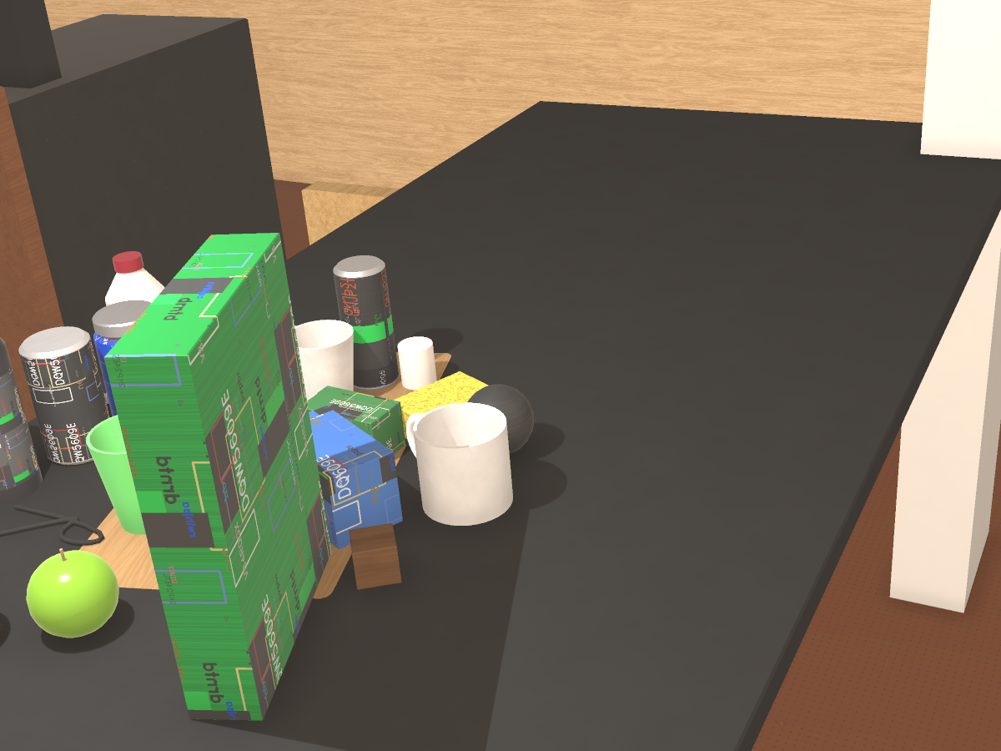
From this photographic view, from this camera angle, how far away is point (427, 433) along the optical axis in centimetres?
115.5

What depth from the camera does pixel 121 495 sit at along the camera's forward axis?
113.0cm

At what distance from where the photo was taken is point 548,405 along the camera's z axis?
1.310 meters

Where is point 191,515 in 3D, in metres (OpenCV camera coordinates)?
(-0.200, 0.090, 0.847)

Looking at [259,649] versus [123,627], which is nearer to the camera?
[259,649]

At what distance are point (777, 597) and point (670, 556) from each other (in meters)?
0.098

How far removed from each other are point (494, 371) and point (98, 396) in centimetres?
40.1

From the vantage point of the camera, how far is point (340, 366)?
1299 millimetres

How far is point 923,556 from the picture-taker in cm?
220.5

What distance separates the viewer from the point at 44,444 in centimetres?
127.7

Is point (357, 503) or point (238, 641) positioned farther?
point (357, 503)

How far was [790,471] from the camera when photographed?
116.3 cm

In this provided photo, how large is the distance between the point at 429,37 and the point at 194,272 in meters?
3.335

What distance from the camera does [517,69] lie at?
3.989m

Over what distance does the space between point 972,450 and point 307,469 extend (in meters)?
1.380

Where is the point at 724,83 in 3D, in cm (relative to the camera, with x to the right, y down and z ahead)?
(62.8, -82.0, 366.9)

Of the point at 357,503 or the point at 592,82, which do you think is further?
the point at 592,82
